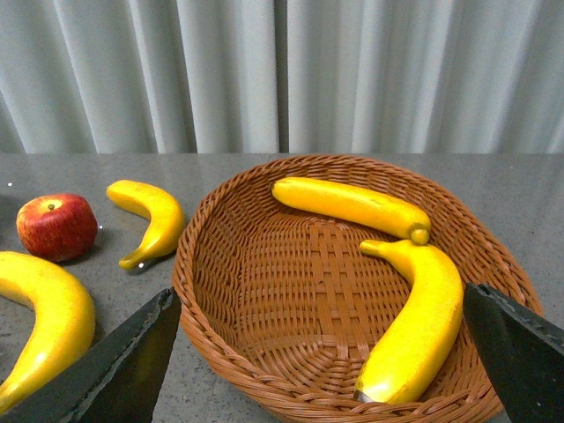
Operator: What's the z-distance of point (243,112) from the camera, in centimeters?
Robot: 65.2
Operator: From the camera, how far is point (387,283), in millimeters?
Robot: 320
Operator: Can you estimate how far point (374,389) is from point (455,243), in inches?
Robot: 7.0
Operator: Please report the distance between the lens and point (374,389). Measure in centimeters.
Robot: 19.2
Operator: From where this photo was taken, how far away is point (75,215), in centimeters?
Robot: 35.8
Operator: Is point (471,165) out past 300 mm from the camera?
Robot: yes
